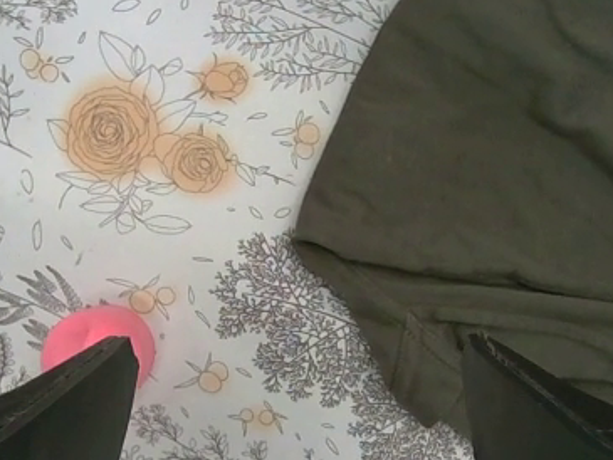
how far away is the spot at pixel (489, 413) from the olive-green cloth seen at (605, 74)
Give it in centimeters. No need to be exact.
Around 21 cm
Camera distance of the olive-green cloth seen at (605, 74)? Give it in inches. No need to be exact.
Around 11 in
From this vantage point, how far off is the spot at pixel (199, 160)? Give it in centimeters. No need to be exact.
Around 30 cm
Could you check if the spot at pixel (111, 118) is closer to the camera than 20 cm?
Nope
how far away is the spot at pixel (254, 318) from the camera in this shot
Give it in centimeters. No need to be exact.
Around 30 cm
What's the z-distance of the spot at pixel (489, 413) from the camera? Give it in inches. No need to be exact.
Around 5 in
